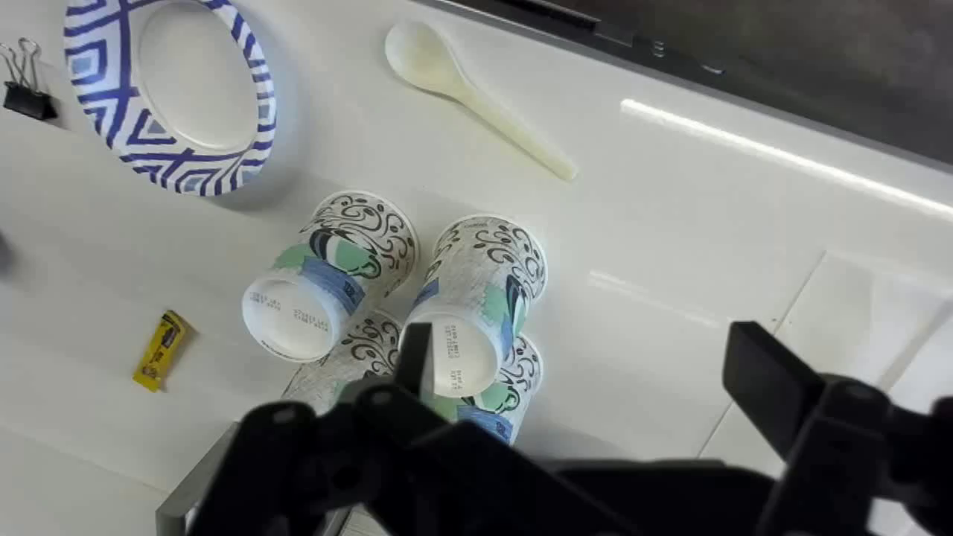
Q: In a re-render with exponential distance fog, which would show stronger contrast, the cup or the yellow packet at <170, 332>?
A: the cup
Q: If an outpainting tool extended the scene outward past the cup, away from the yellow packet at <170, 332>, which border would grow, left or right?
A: right
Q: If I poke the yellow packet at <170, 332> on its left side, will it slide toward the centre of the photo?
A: yes
